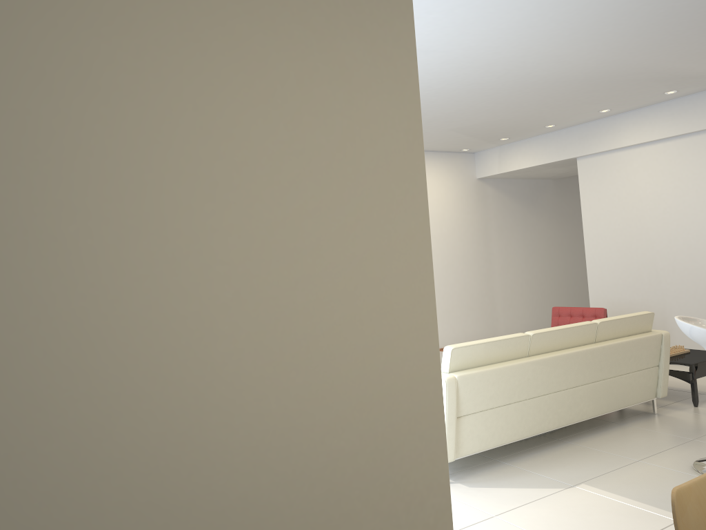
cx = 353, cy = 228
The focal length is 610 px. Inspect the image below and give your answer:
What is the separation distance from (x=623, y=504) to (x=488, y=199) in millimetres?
6990

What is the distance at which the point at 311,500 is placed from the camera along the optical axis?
180 centimetres

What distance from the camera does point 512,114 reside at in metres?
7.50

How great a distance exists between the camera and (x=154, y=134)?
5.40ft

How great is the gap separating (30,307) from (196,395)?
0.47 meters

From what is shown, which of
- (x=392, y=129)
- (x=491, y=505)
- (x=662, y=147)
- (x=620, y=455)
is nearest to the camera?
(x=392, y=129)

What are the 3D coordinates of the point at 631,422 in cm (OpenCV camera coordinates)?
(239, 166, 524)

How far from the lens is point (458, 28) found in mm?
4483

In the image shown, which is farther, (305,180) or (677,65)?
(677,65)

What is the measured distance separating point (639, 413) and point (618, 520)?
7.76 ft

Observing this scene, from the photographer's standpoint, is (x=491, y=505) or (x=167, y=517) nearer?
(x=167, y=517)

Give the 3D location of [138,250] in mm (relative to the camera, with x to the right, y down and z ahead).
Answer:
(-562, 56, 1598)

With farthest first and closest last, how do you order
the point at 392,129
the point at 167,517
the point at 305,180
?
the point at 392,129, the point at 305,180, the point at 167,517

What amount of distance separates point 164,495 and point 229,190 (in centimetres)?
83

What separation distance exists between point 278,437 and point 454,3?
10.5 feet

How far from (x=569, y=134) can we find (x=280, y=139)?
7.53m

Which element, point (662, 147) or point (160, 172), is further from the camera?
point (662, 147)

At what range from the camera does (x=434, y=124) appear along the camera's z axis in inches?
305

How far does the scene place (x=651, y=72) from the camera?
6.04 meters

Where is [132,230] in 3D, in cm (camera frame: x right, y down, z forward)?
(-58, 0, 159)

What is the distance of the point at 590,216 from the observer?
8.41 metres

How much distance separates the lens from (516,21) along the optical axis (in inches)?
174

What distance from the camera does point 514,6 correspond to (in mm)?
4146
